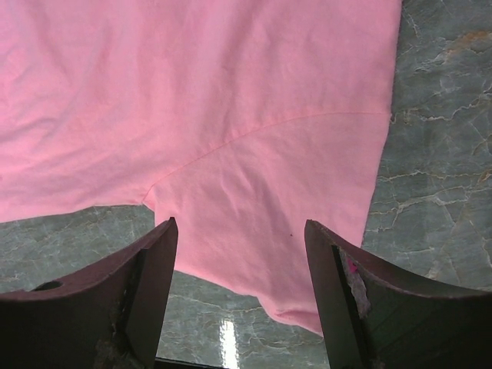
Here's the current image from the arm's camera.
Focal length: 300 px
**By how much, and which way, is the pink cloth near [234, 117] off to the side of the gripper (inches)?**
left by 0.2

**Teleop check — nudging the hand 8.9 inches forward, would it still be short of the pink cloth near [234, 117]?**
no

